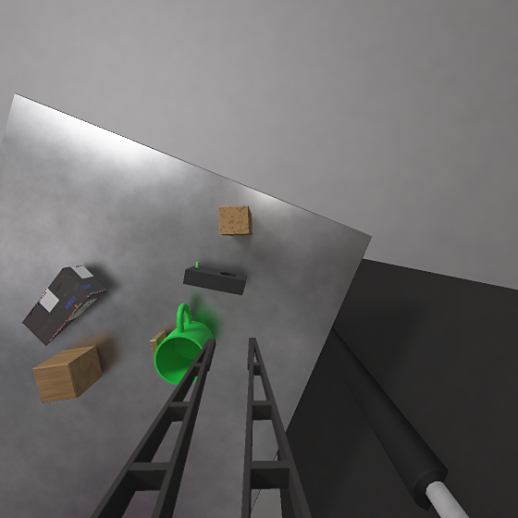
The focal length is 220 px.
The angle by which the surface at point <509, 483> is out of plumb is 0°.
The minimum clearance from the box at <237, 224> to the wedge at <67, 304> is 24 centimetres.
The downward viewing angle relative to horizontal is 85°.
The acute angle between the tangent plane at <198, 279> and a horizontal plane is 0°.
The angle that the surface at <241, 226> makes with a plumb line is 90°.
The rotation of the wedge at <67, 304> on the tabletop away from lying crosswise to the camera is 42°.
